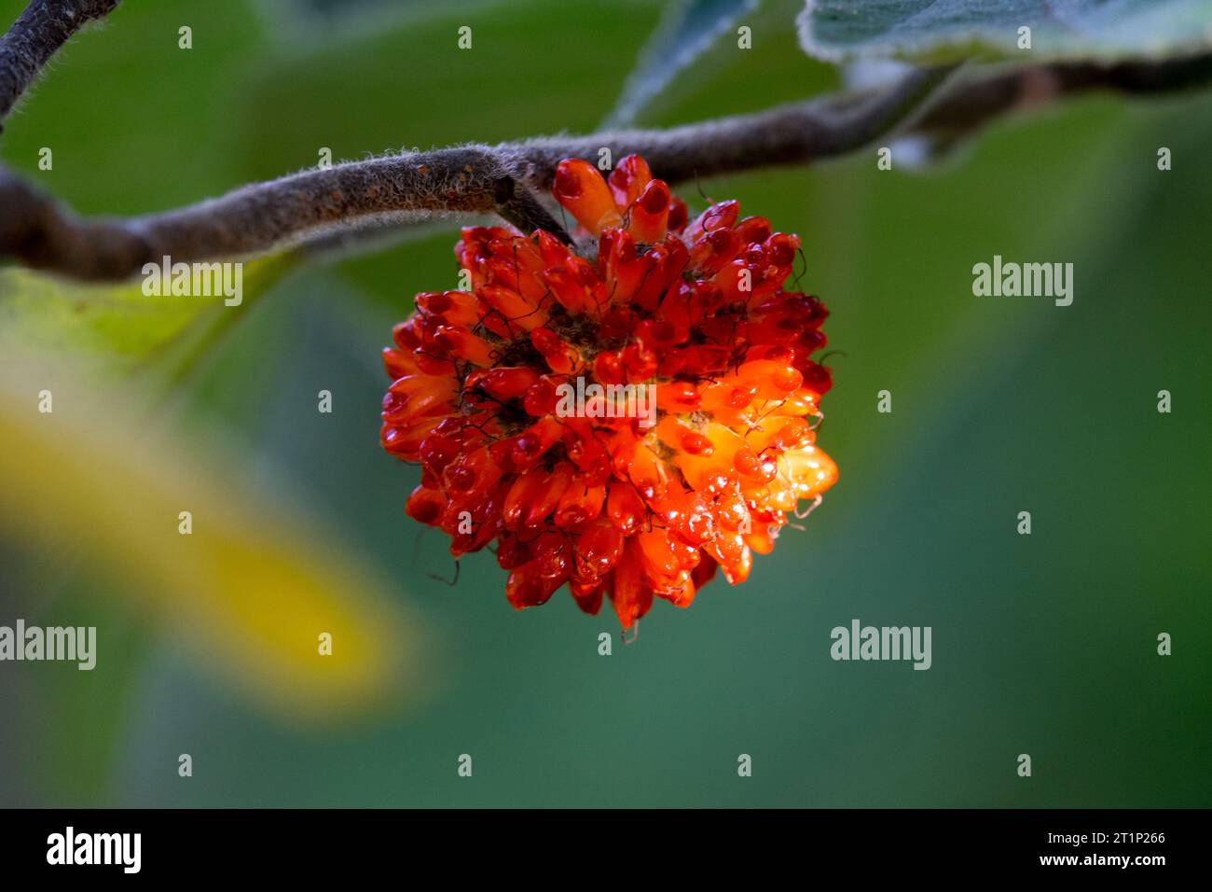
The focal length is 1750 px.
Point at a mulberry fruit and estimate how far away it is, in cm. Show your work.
Location: (613, 396)
Edge pixels: (406, 505), (813, 298)
Apparent size = √((813 − 406)² + (505 − 298)²) = 457 px
Physical size ≈ 2.8 cm
Depth = focal length × physical size / apparent size = 1750 × 2.8 / 457 = 10.7 cm
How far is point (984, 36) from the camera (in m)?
0.096
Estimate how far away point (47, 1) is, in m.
0.097
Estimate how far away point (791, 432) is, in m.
0.109
